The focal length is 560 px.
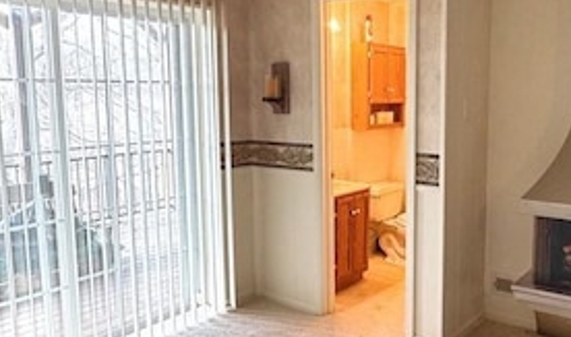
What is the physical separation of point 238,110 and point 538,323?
2312mm

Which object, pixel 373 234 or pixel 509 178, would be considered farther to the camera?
pixel 373 234

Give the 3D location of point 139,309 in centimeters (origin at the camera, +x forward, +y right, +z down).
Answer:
(331, -80, 79)

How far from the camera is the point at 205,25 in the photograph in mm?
3441

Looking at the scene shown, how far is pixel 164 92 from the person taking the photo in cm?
327

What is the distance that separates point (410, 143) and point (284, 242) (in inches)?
48.3

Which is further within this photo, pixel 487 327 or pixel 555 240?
pixel 487 327

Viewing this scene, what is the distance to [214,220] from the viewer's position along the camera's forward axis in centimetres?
363

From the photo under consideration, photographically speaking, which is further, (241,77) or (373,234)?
(373,234)

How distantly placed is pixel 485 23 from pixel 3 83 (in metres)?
2.54

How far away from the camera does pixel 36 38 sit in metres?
2.71

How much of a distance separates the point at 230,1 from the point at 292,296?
201cm

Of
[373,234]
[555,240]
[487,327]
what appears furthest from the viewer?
[373,234]

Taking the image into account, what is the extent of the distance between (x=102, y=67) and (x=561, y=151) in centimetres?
243

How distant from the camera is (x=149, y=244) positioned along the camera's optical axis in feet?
10.9

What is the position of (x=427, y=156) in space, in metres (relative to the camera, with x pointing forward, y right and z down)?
(3.01, 0.80, -0.07)

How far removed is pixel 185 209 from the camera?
3483 millimetres

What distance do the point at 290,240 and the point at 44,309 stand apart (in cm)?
152

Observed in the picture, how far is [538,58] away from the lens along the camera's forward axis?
3060 millimetres

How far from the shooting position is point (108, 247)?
3.11 m

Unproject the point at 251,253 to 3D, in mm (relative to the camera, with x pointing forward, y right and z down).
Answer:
(3997, -216, 589)

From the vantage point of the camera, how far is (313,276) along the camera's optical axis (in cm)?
370

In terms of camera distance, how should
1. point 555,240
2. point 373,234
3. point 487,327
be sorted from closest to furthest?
point 555,240, point 487,327, point 373,234
